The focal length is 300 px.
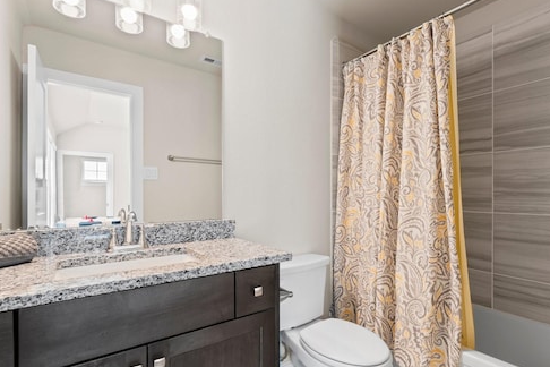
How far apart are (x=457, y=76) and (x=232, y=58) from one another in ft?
5.35

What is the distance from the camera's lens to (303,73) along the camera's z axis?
6.53 ft

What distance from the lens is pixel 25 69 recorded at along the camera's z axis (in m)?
1.26

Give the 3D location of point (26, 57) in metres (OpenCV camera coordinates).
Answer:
(-0.94, -0.48, 1.27)

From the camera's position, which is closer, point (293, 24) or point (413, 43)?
point (413, 43)

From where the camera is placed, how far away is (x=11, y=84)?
123 cm

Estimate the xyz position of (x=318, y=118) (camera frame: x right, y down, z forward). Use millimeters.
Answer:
(310, -446, 2062)

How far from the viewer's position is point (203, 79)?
1.62m

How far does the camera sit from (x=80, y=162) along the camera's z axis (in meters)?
1.35

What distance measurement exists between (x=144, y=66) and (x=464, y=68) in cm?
208

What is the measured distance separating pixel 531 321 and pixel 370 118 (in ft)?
5.12

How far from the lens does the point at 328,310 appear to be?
2.06 meters

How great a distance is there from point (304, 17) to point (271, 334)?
1.89 metres

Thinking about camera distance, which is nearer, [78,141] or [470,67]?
[78,141]

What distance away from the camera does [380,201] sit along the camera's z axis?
172 centimetres

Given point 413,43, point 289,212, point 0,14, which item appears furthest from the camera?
point 289,212

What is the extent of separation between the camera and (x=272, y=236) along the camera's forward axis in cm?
181

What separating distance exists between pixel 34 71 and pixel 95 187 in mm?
488

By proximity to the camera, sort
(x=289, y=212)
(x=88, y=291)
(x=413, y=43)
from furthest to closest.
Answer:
(x=289, y=212) > (x=413, y=43) > (x=88, y=291)

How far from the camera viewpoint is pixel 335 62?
84.5 inches

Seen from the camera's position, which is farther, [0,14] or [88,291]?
[0,14]

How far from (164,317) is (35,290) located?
12.7 inches

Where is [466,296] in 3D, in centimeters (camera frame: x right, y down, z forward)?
(96, 56, 139)
